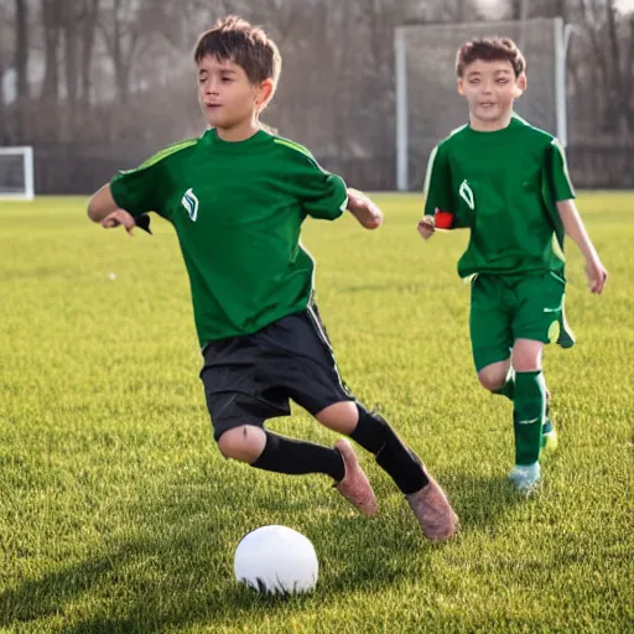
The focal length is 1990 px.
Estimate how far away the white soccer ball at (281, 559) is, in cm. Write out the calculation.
Endpoints: (233, 560), (318, 560)
True span ≈ 23.3 cm
Span in pixels = 318 - 233 = 85 px
Distance = focal length * true span / span in pixels = 1990 * 23.3 / 85 = 545.5 cm
